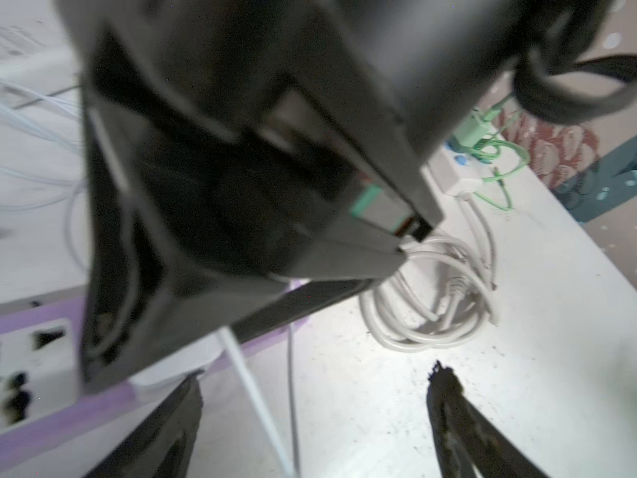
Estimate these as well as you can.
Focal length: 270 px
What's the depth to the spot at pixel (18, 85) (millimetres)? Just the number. 171
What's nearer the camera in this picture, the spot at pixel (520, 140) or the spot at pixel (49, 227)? spot at pixel (49, 227)
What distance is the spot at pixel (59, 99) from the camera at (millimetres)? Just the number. 194
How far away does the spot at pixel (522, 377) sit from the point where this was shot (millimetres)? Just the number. 256
